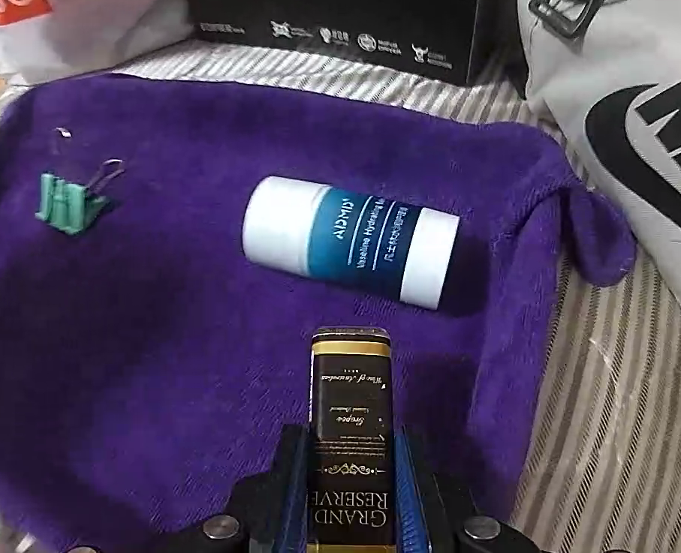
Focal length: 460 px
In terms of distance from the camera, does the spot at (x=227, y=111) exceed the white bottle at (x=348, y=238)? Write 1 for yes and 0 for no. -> 1
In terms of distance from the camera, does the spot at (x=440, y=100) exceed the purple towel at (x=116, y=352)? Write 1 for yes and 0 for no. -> 1
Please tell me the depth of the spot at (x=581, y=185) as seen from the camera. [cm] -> Roughly 15.8 centimeters.
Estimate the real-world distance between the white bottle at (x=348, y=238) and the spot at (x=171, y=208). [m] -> Roughly 0.104 meters.
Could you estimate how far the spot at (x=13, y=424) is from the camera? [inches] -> Roughly 6.3 inches.
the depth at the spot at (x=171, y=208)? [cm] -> Roughly 21.7 centimeters.
